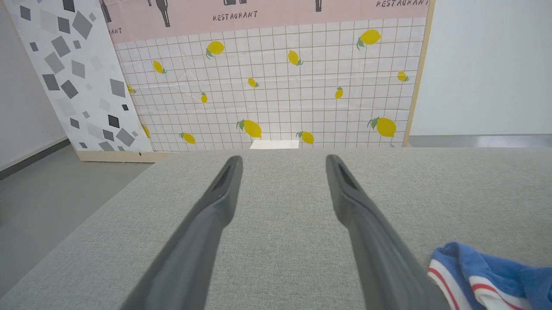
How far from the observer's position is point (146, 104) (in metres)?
1.06

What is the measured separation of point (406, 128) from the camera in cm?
91.8

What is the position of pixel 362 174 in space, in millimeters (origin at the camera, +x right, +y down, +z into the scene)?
(152, 44, 359)

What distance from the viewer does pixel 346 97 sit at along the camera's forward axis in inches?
35.49

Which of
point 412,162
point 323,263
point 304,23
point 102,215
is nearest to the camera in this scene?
point 323,263

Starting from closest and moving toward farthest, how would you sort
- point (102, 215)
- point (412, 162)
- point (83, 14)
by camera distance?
point (102, 215), point (412, 162), point (83, 14)

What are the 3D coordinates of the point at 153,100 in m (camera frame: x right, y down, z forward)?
(-0.596, -0.236, 1.044)

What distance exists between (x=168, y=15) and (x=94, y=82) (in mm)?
551

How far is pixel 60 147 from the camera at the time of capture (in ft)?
5.14

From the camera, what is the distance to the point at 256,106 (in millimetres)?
981

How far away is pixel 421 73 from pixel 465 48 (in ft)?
0.99

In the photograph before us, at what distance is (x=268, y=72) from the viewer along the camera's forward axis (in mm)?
899

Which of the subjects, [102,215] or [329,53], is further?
[329,53]

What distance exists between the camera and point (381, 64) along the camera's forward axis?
2.689 ft

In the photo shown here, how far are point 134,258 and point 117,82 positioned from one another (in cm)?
107.0

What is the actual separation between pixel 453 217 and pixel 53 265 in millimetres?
515

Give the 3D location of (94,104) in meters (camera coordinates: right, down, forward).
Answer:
(-0.957, -0.233, 1.104)

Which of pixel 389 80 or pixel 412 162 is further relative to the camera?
pixel 389 80

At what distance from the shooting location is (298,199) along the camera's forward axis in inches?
12.37

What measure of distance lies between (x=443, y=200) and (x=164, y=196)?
16.94 inches

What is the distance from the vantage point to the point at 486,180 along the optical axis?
31.7 cm

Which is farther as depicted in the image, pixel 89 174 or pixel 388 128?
pixel 89 174

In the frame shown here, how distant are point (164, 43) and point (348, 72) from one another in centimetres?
78.6
